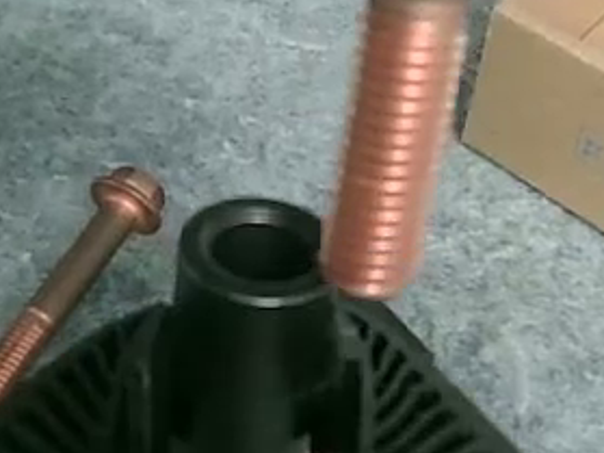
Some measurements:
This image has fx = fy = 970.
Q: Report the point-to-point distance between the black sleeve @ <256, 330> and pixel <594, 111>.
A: Approximately 16.3 centimetres.
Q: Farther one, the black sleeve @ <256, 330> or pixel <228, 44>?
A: Pixel <228, 44>.
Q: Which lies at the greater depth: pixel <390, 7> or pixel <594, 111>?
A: Pixel <594, 111>.
